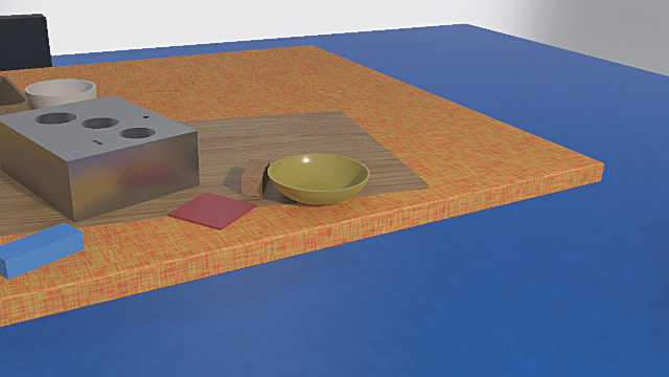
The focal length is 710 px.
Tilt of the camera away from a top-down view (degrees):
67 degrees
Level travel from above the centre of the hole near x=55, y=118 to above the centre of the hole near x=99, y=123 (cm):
6.0 cm
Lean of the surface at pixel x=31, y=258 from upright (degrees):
1 degree
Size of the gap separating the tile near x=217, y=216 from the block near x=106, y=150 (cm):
2.8 cm
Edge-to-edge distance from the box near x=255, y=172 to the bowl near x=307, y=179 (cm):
0.6 cm
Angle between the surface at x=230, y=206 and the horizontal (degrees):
0 degrees
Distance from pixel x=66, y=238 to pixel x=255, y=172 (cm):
24.2 cm
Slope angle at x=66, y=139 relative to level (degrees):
0 degrees
